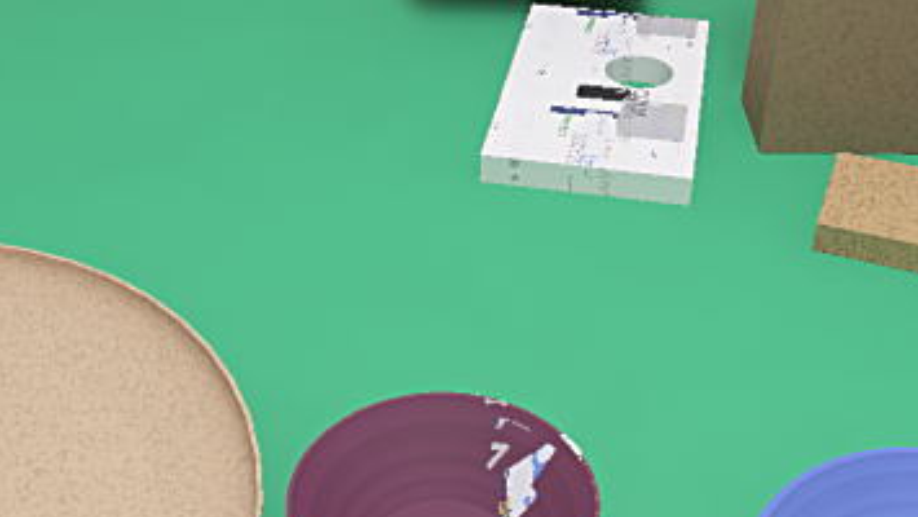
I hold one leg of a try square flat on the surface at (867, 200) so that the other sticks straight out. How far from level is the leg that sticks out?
90 deg
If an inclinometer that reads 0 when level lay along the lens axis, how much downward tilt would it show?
36 deg
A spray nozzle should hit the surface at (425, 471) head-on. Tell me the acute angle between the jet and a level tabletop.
43 deg
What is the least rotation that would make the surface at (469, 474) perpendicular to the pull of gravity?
47 deg
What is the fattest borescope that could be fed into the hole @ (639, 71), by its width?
1.1 in
